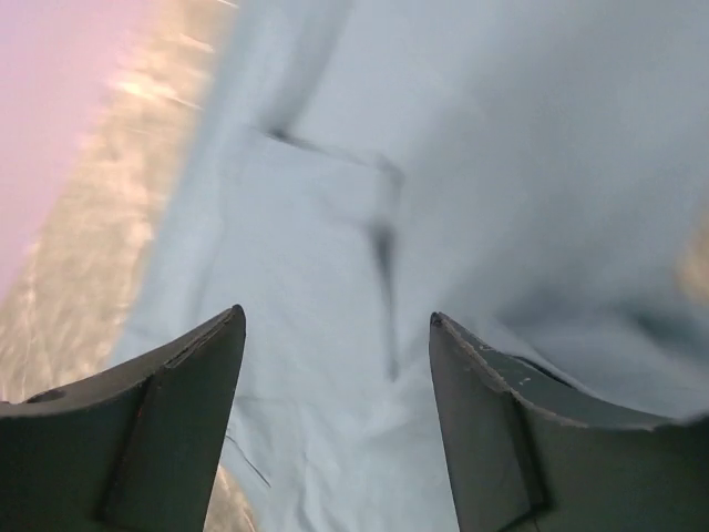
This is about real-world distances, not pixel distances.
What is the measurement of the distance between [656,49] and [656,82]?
0.064 feet

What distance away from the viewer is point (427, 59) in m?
0.308

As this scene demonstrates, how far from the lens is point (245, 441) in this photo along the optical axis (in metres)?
0.358

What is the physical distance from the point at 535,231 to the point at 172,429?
0.794 ft

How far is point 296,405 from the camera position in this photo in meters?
0.339

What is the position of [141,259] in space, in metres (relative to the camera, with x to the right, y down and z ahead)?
(-0.214, -0.009, 0.437)

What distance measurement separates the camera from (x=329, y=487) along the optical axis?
32.5 centimetres

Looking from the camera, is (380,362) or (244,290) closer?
(380,362)

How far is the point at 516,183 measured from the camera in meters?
0.277

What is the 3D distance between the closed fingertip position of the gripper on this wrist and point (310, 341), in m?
0.193

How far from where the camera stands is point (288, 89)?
0.365m

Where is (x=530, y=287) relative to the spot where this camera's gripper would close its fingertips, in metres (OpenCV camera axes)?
(0.116, -0.006, 0.120)

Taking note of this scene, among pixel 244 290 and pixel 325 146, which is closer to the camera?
pixel 325 146

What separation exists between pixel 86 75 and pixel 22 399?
38.6 cm

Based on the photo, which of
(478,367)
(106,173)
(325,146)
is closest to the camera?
(478,367)

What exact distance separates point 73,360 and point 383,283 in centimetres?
38.4

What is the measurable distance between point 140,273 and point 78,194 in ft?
0.483

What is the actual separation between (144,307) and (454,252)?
0.312 m

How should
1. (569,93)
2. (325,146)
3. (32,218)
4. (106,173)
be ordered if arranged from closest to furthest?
(569,93), (325,146), (106,173), (32,218)

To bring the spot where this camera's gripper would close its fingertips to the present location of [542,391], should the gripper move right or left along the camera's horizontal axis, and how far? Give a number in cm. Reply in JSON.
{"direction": "right", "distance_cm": 4.1}

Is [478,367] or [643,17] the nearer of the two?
[478,367]

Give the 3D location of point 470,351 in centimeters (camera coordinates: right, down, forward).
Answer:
(2.9, 2.0, 10.5)

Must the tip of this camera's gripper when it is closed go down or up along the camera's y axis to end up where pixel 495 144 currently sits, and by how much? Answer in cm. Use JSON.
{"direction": "up", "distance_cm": 9.9}

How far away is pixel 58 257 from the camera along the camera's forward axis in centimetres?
50.4

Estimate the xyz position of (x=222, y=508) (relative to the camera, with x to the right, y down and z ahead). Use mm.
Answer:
(-112, 206, 369)

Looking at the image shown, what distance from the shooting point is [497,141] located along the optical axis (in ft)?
0.930

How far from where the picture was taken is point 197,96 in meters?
0.415
